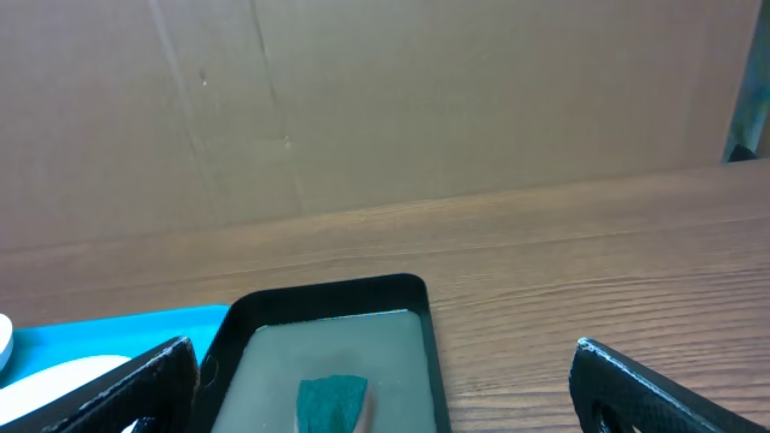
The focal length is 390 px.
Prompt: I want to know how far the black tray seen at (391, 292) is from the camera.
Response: 379 mm

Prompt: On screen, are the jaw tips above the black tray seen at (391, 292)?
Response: no

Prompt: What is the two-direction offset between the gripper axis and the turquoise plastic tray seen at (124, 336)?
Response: left by 278 mm, then down by 220 mm

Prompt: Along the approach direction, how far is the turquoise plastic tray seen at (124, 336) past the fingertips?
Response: 250 mm

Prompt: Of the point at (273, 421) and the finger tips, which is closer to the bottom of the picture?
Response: the point at (273, 421)

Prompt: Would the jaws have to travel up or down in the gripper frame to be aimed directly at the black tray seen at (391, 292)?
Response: down

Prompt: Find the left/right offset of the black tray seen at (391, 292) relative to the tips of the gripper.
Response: right by 8 mm

